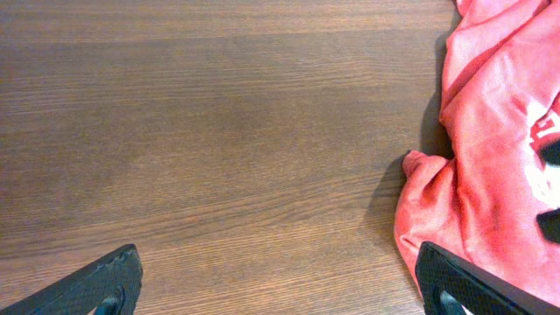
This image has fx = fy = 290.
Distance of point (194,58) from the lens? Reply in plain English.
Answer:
The camera sees point (194,58) at a depth of 38.5 cm.
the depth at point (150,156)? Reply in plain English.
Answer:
The distance between the lens and point (150,156) is 31.9 cm.
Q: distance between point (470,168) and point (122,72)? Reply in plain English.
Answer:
The straight-line distance between point (470,168) and point (122,72) is 45.6 cm.
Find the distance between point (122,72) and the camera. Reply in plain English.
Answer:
The depth of point (122,72) is 36.2 cm.
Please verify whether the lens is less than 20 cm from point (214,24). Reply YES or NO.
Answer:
NO
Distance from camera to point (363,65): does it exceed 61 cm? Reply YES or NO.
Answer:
NO
